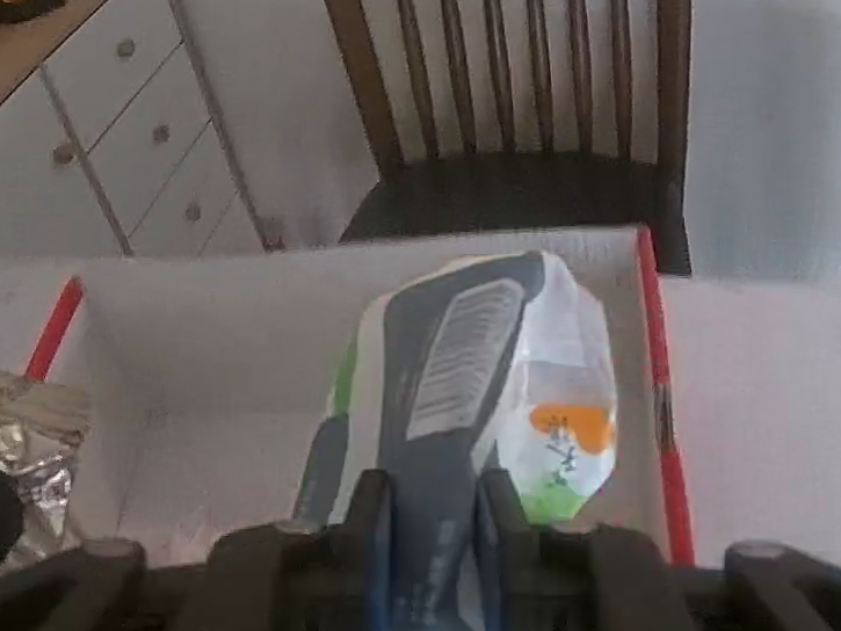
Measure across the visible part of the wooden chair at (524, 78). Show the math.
Actual size ≈ 43.9 cm
Endpoints: (347, 75), (690, 81)
Size in the image = √((690 - 347)² + (81 - 75)²) = 343 px
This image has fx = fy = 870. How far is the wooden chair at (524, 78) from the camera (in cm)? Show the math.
Distance = focal length × actual size / size in the image = 870 × 43.9 / 343 = 111.3 cm
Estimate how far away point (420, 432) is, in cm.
13.6
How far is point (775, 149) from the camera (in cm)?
112.6
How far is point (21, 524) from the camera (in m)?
0.186
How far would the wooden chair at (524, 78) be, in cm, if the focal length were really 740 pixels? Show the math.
Distance = focal length × actual size / size in the image = 740 × 43.9 / 343 = 94.7 cm
